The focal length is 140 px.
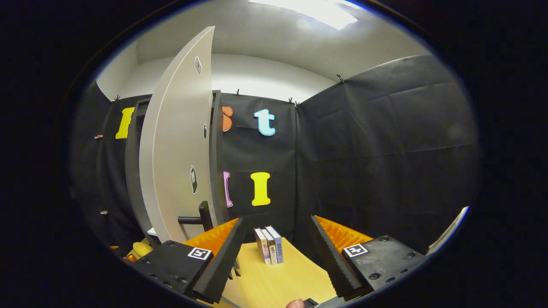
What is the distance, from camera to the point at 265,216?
1128mm

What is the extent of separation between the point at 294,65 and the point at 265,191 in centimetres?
203.3

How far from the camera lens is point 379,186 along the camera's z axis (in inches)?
21.66

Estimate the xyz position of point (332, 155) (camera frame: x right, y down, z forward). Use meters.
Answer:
(0.398, -0.014, 0.903)

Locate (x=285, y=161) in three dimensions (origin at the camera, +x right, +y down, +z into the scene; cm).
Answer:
(9.6, 4.8, 126.1)

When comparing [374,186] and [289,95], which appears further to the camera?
[289,95]

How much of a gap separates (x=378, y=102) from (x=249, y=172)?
3.589ft

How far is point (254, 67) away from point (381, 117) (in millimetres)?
1549

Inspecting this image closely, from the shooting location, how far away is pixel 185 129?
170 mm

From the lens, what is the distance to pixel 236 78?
1223mm

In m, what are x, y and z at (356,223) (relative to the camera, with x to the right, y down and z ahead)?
(0.492, 0.453, 0.635)

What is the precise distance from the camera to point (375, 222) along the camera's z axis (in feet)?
1.70

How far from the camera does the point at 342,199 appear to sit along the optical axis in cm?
77.5

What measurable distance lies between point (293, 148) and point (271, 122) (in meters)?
0.36

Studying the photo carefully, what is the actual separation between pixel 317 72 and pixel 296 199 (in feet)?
6.95

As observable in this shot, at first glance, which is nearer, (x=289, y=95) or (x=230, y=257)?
(x=230, y=257)

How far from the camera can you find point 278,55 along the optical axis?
145.3 cm

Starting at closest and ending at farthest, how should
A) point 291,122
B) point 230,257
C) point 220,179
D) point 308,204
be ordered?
point 230,257 → point 220,179 → point 308,204 → point 291,122

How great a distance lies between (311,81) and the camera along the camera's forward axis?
5.467ft

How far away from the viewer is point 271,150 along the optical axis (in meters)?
1.22

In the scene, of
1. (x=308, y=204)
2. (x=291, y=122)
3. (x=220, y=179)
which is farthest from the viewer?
(x=291, y=122)

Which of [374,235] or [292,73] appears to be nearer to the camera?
[374,235]

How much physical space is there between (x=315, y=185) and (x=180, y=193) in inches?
40.10
